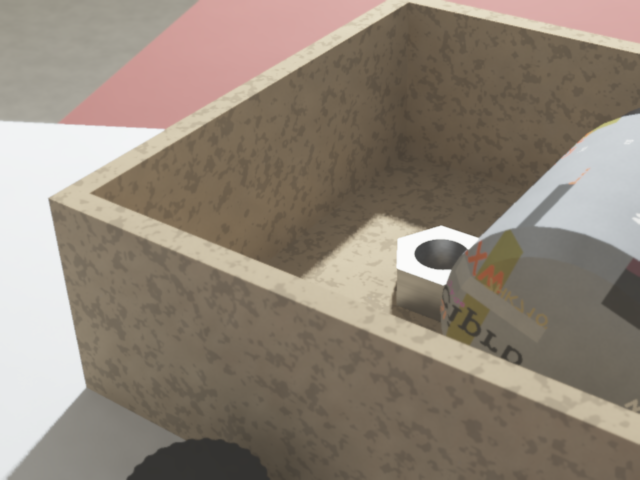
**Please report how much more distance separates the camera from the spot at (x=326, y=239) than from the spot at (x=92, y=215).
Options: 19 cm | 12 cm**
12 cm

**Please tell me whether the spot at (x=387, y=344) or the spot at (x=386, y=88) is farther from the camera.
Options: the spot at (x=386, y=88) | the spot at (x=387, y=344)**
the spot at (x=386, y=88)

**Which is nearer to us in this shot, the spot at (x=238, y=243) or the spot at (x=165, y=394)?
Options: the spot at (x=238, y=243) | the spot at (x=165, y=394)**
the spot at (x=165, y=394)

**I'd like the distance from the camera to the spot at (x=362, y=77).
Options: 42 cm | 90 cm**
42 cm

**How much distance lies between the spot at (x=362, y=77) and the spot at (x=386, y=88), point to point (cm)? A rough figure will do.**
2 cm

**Distance between the spot at (x=92, y=215) and the spot at (x=326, y=239) please
Options: 7 cm | 49 cm | 13 cm | 26 cm**
13 cm

